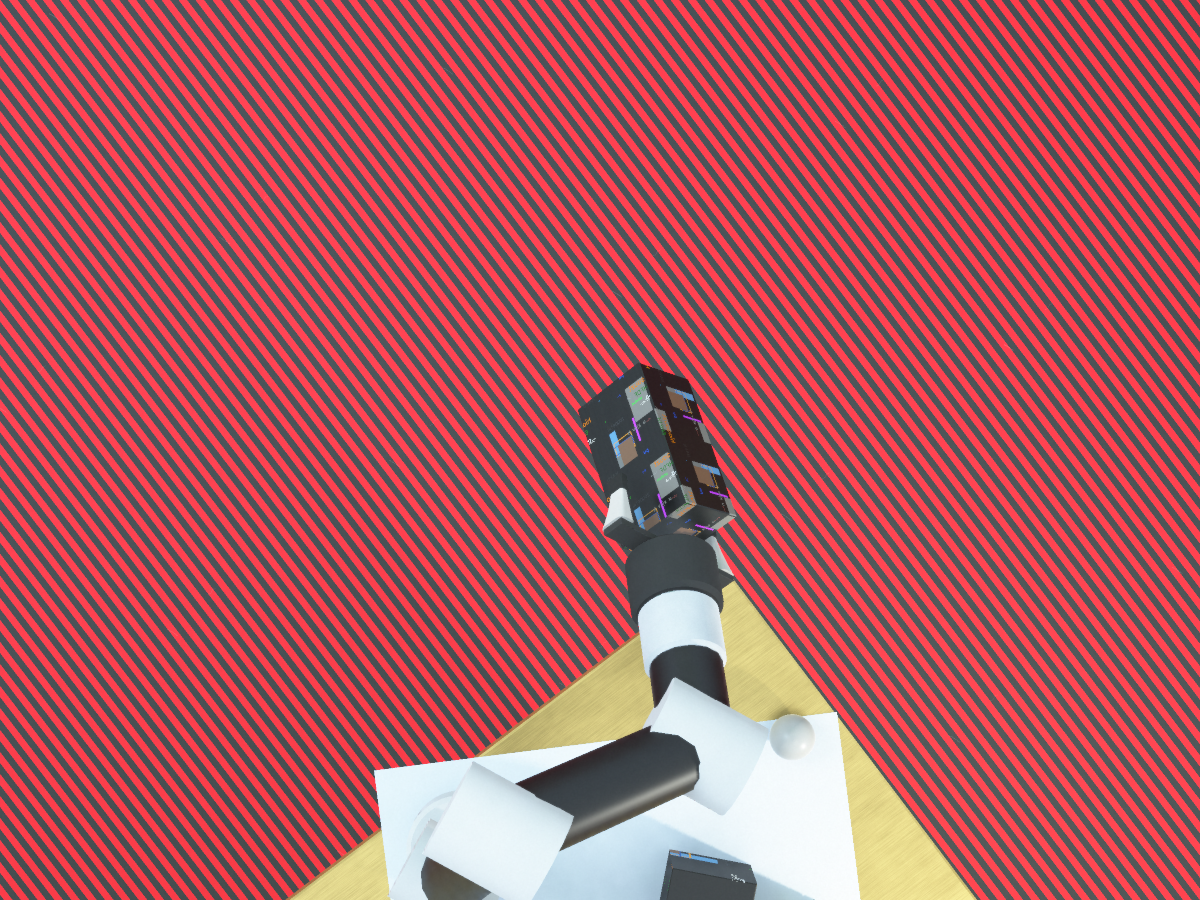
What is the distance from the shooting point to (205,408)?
104.34 inches

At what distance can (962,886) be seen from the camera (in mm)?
1906

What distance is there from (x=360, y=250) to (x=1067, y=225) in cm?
85.9

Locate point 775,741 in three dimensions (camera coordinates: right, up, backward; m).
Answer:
(0.151, -0.250, -1.870)

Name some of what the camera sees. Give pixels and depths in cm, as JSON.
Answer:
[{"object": "box", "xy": [658, 453], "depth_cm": 170.1}]

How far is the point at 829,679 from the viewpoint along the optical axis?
8.717 feet

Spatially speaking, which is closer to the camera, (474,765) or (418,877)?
(474,765)

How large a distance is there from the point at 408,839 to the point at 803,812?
0.344m

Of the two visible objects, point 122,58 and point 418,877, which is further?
point 122,58

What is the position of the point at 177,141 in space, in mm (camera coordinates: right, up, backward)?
(-512, 374, -2645)

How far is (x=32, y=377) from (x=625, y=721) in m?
1.081

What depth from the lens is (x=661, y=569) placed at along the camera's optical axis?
1632 millimetres

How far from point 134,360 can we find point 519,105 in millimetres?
561

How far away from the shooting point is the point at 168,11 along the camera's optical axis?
2.642 metres

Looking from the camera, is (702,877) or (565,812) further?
(702,877)

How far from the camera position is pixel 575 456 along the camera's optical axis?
2.652 meters

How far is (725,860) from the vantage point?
1.901m

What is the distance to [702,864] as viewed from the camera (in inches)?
73.37
